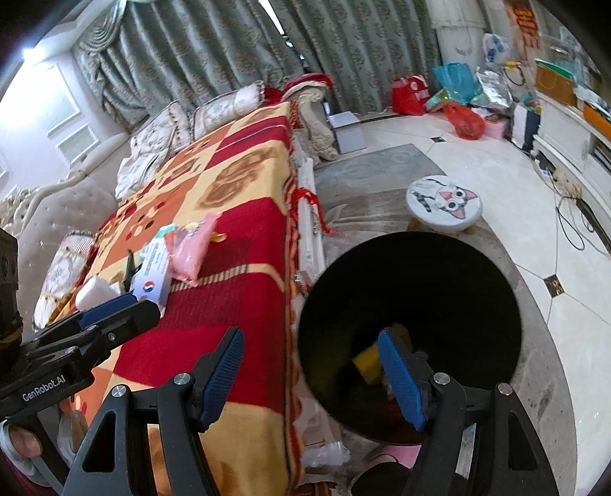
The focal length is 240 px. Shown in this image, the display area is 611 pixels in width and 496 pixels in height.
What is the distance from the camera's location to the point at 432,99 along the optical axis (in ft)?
4.22

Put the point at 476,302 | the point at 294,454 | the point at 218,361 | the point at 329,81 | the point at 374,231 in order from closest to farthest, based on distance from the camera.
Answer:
the point at 218,361, the point at 294,454, the point at 476,302, the point at 374,231, the point at 329,81

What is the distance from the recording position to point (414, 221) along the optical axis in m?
0.77

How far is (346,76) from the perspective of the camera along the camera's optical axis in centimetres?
143.4

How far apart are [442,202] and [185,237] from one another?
27.54 inches

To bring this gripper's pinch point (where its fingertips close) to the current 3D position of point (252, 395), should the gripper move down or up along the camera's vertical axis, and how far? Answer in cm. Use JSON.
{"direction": "down", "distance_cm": 6.3}

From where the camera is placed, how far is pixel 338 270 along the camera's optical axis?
0.24 m

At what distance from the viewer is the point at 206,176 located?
49.9 centimetres

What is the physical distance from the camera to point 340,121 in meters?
1.23

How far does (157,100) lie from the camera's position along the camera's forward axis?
52.51 inches

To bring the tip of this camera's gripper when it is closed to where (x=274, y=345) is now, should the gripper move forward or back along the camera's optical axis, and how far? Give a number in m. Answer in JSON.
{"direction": "forward", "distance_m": 0.078}

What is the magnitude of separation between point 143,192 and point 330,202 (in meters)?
0.83

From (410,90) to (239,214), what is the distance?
1889mm

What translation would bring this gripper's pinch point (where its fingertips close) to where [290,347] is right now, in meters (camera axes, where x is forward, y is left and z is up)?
(0.097, 0.018, -0.039)

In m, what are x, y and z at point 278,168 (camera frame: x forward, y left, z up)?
(0.412, 0.054, 0.194)

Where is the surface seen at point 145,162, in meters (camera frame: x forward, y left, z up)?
(1.362, 1.249, 0.841)

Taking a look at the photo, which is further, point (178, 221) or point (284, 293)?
point (178, 221)

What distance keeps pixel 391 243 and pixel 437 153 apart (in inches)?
48.35

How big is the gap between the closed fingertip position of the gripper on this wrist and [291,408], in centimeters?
11.0

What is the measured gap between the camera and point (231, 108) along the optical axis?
1.26 meters

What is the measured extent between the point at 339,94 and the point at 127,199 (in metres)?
1.84

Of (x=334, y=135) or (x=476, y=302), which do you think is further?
(x=334, y=135)

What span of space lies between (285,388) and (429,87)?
2.23m

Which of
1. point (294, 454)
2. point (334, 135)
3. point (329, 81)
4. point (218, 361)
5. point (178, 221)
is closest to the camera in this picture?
point (218, 361)

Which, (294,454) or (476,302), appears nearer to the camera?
(294,454)

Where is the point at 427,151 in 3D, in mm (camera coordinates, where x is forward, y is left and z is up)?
(1096, -690, 686)

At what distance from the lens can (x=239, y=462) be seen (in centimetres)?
13.2
